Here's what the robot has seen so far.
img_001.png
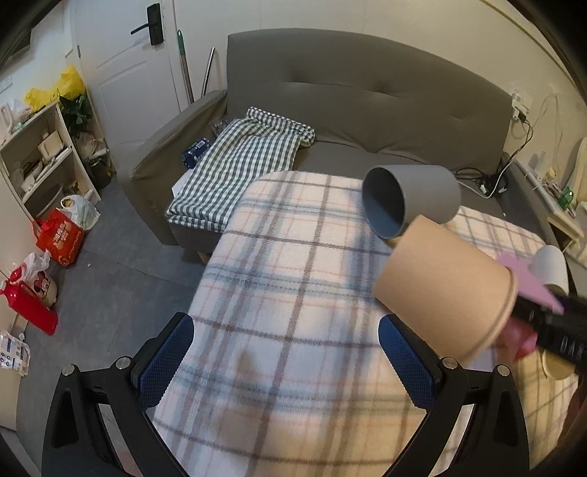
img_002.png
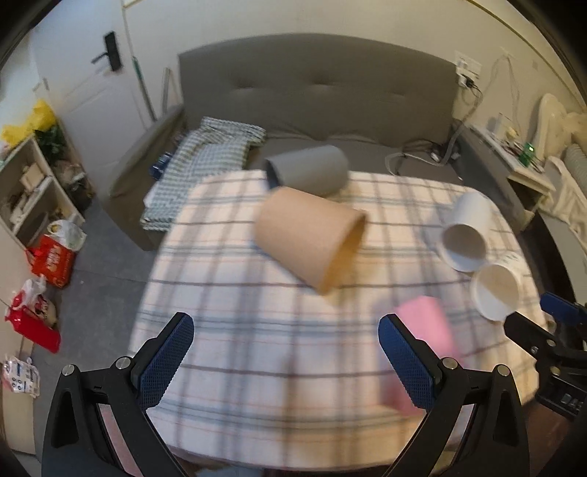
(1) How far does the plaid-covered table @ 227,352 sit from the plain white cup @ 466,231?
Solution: 12.6 in
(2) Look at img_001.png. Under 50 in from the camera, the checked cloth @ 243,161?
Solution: Yes
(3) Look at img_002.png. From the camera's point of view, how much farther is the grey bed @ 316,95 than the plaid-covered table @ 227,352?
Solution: 19.9 in
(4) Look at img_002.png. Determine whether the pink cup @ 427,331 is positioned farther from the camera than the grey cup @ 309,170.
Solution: No
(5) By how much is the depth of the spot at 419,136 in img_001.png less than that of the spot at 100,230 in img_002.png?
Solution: 17.0 in
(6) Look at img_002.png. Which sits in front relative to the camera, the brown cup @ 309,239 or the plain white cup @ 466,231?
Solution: The brown cup
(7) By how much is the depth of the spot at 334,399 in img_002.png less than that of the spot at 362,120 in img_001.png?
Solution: 20.0 in
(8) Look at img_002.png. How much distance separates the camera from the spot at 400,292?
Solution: 8.7 in
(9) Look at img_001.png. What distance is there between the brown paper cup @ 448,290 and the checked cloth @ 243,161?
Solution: 23.3 in
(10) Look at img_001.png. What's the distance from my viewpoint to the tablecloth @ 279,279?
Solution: 7.4 in
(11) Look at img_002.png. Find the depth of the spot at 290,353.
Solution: 7.6 in
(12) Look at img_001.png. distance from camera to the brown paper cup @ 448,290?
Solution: 4.1 in
